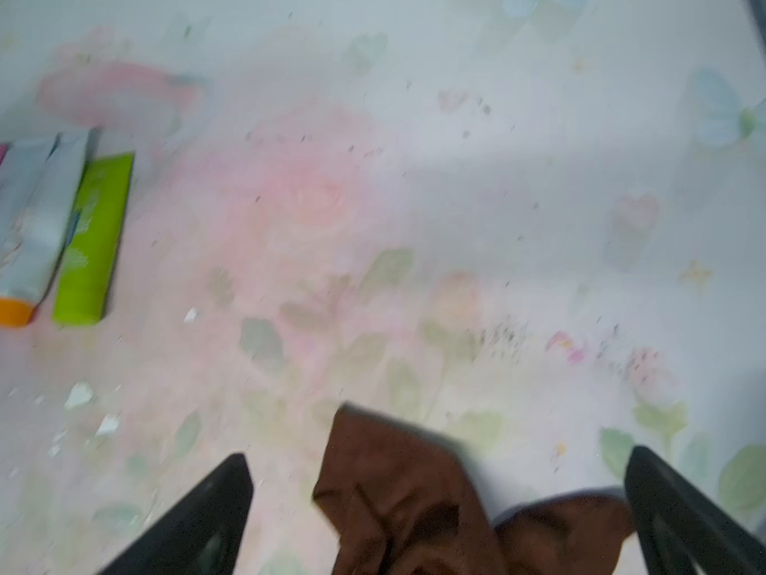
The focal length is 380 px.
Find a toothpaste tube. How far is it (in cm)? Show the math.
Pixel: (19, 280)
Opposite edges: (16, 218), (65, 240)
Size in pixels = √((65 − 16)² + (240 − 218)²) = 54 px
Real size ≈ 4.5 cm
Distance = focal length × real size ÷ size in pixels = 380 × 4.5 ÷ 54 = 31.7 cm
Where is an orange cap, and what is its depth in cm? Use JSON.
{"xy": [4, 311], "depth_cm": 31.4}
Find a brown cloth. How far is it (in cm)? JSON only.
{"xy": [394, 494], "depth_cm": 27.8}
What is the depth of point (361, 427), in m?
0.292
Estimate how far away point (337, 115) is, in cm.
37.7
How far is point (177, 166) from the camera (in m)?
0.367
